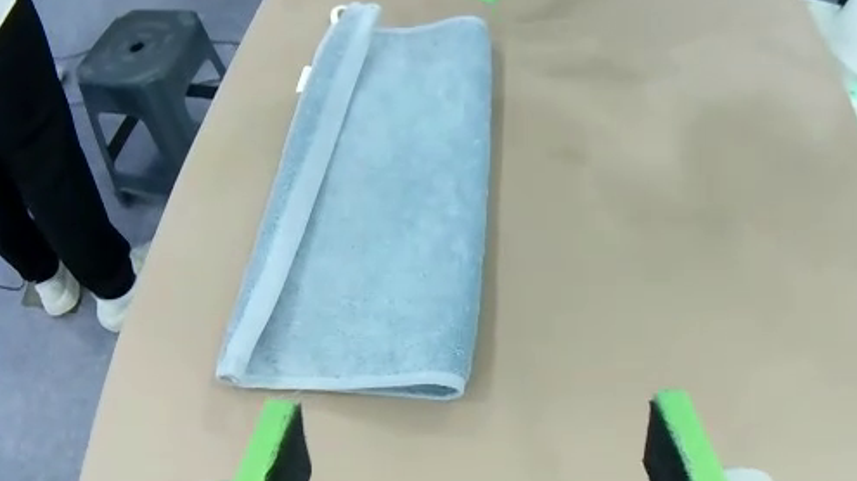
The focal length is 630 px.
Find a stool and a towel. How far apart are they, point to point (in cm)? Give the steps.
Stool: pixel (141, 66), depth: about 118.6 cm
Towel: pixel (360, 291), depth: about 40.5 cm
Offset across the image: about 76.5 cm
Depth offset = 118.6 - 40.5 = 78.1 cm
Distance = sqrt(offset across the image^2 + depth offset^2) = sqrt(76.5^2 + 78.1^2) = 109.3 cm
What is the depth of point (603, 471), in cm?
34.9
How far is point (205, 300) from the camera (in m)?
0.40
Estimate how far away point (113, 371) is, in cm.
36.2
